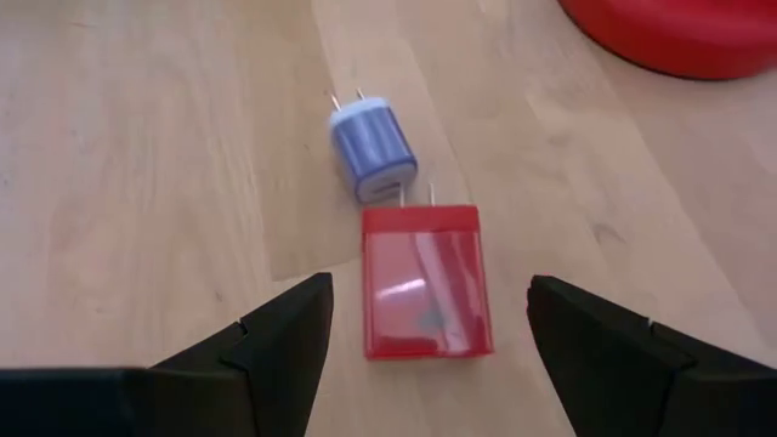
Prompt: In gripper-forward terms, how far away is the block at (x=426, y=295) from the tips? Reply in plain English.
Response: It's 0.8 inches.

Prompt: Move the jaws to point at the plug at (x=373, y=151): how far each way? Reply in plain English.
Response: Shift it 0.7 inches to the left and 1.1 inches up.

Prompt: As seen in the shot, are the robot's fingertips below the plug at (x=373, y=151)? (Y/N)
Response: Y.

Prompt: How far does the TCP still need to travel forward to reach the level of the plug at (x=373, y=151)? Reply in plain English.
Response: That'd be 2.4 inches.

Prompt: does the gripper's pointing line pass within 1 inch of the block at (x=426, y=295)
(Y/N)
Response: Y.

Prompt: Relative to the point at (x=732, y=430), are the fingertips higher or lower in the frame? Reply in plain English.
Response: In the frame, the fingertips appear higher than the point at (x=732, y=430).

